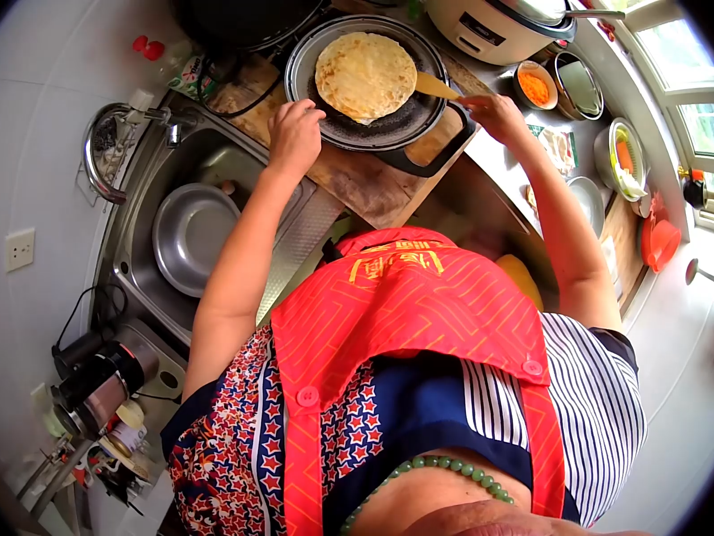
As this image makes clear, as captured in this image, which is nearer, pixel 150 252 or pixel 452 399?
pixel 452 399

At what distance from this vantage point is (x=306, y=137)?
353 mm

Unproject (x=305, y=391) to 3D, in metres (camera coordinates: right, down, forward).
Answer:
(-0.037, 0.089, 0.182)

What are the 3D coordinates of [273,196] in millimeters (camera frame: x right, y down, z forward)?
(-112, -96, 350)

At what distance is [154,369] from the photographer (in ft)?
1.950

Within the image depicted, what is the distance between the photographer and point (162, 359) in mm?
595

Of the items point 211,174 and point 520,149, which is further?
point 211,174

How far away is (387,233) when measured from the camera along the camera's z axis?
45.9 centimetres

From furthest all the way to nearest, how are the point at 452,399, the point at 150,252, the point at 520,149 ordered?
the point at 150,252, the point at 520,149, the point at 452,399

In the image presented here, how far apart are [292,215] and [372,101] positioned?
0.286 metres

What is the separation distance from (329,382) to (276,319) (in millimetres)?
98

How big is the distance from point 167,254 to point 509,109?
928 mm

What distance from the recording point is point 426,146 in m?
0.518

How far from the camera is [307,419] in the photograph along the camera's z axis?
0.545 ft

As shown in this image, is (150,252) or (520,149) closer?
(520,149)

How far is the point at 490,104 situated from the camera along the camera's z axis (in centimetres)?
33.3

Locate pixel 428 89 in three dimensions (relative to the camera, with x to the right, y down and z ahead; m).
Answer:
(0.135, -0.326, 0.416)

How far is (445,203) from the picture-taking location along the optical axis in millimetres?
1353

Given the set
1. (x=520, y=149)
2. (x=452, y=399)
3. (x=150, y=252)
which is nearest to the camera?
(x=452, y=399)

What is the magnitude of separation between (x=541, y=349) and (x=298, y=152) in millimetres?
364

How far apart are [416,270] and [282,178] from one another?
0.763ft

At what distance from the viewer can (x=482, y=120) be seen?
0.361 m

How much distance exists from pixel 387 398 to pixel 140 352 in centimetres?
71.7
